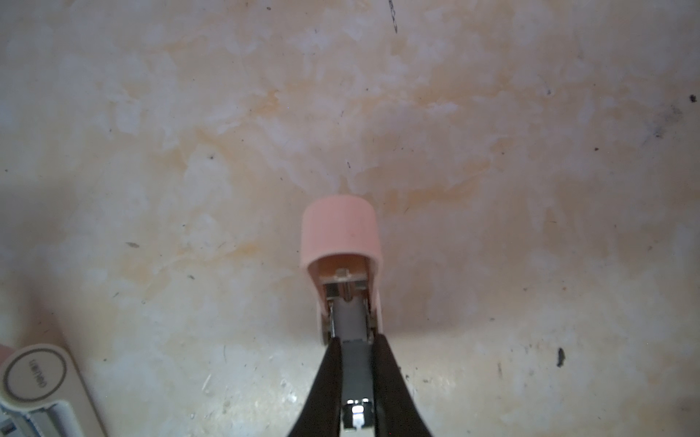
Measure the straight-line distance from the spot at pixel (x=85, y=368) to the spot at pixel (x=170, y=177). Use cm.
Just about 9.9 cm.
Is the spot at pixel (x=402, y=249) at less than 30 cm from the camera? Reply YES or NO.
YES
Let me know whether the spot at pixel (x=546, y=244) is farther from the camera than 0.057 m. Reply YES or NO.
YES
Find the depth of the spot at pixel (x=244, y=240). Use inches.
The camera is 5.0 in from the spot at pixel (x=244, y=240).
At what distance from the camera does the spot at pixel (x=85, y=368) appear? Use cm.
Somewhere near 12.3 cm.
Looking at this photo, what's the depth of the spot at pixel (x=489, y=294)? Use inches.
5.0 in from the camera.
